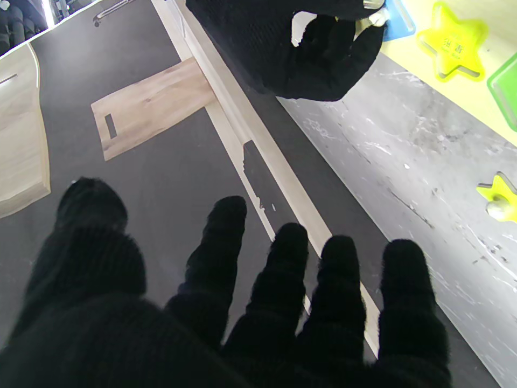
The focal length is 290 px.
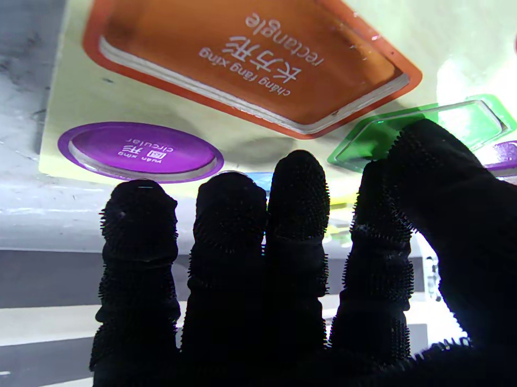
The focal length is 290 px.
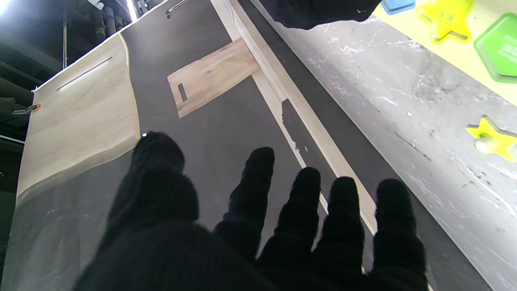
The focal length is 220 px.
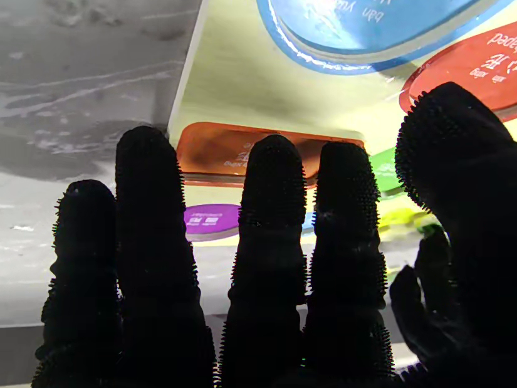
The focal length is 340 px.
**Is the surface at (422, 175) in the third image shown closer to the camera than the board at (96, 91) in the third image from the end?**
no

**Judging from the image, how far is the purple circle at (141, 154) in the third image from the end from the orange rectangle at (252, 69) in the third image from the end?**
5.5 cm

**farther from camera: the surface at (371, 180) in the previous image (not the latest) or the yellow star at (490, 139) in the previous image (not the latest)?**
the surface at (371, 180) in the previous image (not the latest)

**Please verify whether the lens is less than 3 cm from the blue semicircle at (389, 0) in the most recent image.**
no

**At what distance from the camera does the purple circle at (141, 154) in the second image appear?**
10.0 cm

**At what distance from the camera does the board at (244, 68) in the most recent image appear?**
8.3 cm

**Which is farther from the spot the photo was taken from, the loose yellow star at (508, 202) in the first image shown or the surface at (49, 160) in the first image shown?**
the surface at (49, 160) in the first image shown

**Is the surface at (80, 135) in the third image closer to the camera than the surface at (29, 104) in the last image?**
no

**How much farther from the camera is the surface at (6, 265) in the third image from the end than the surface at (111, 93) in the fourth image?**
25.1 cm

